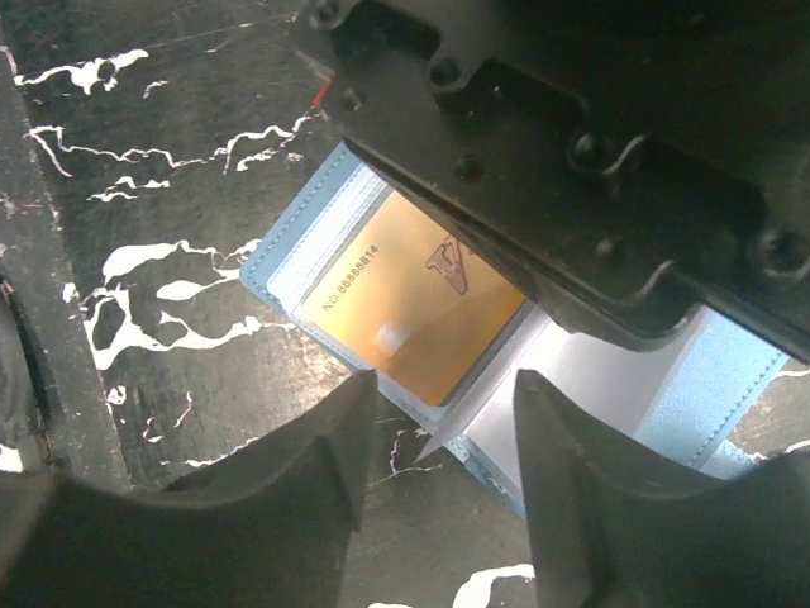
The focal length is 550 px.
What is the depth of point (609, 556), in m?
0.064
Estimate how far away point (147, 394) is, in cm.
18.9
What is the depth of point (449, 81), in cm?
6.7
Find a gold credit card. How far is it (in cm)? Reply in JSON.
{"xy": [411, 300], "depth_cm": 17.1}
